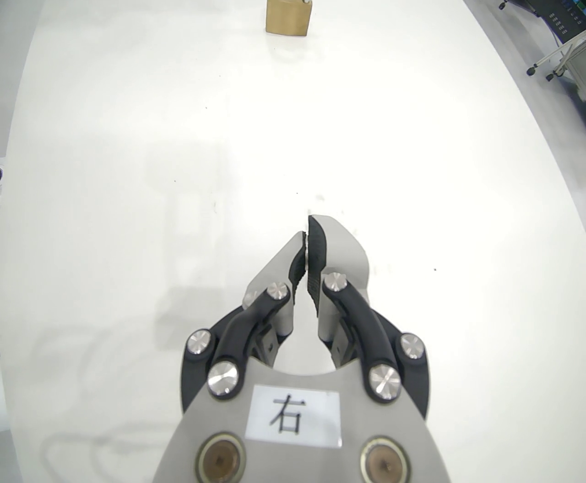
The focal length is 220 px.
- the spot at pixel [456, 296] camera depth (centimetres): 17.4
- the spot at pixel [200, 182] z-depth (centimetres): 16.6
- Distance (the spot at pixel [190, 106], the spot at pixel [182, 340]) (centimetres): 18.3
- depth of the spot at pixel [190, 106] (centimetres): 18.2
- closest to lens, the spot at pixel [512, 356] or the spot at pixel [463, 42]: spot at pixel [512, 356]
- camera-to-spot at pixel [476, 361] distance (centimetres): 16.2
